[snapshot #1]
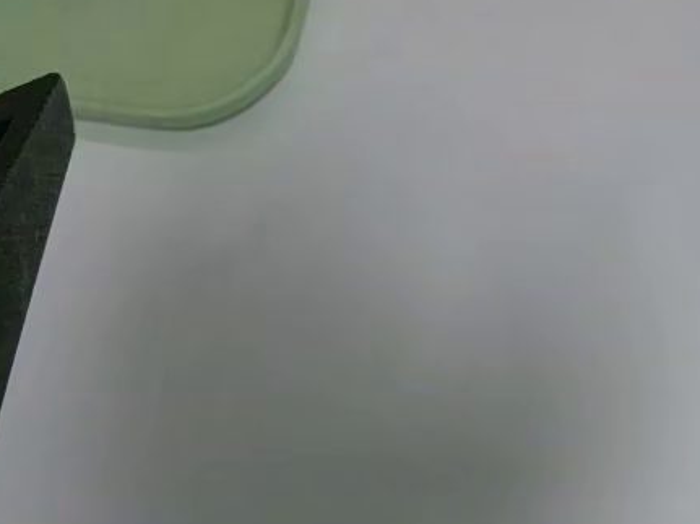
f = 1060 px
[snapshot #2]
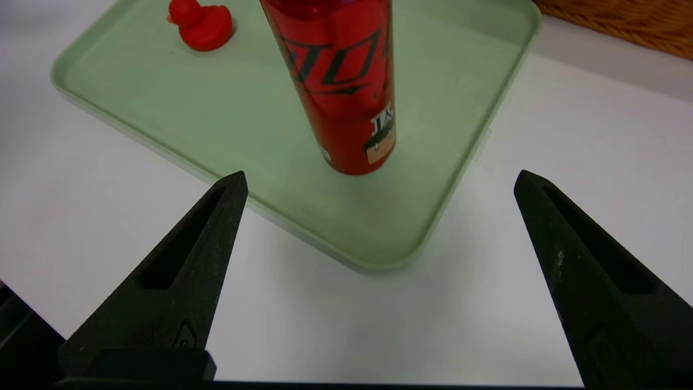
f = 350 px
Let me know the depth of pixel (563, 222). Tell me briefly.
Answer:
Along the camera's viewing axis, pixel (563, 222) is 3.6 inches out.
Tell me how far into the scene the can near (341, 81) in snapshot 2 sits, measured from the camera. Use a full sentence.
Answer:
The estimated depth of the can near (341, 81) in snapshot 2 from the camera is 6.4 inches.
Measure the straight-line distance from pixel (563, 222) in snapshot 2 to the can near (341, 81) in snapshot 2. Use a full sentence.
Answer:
The segment joining pixel (563, 222) in snapshot 2 and the can near (341, 81) in snapshot 2 has a length of 4.4 inches.
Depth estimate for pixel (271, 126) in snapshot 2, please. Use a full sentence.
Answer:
Seen from the camera, pixel (271, 126) in snapshot 2 lies at a depth of 11.1 inches.
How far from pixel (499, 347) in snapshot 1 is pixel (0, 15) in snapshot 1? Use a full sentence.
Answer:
Measured in 3D, the distance from pixel (0, 15) in snapshot 1 to pixel (499, 347) in snapshot 1 is 7.0 inches.
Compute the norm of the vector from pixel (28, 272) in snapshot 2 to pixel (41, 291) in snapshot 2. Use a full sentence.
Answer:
The real-world distance between pixel (28, 272) in snapshot 2 and pixel (41, 291) in snapshot 2 is approximately 0.8 inches.
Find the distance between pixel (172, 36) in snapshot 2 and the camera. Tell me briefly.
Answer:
Pixel (172, 36) in snapshot 2 sits 13.4 inches from the camera.
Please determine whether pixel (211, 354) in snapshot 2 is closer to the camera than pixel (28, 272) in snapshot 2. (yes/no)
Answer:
Yes
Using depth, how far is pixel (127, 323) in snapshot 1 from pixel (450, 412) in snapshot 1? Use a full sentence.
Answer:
Pixel (450, 412) in snapshot 1 lies at a distance from pixel (127, 323) in snapshot 1 of about 3.4 inches.
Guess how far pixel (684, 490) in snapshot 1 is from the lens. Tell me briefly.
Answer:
Pixel (684, 490) in snapshot 1 is at a depth of 9.8 inches.
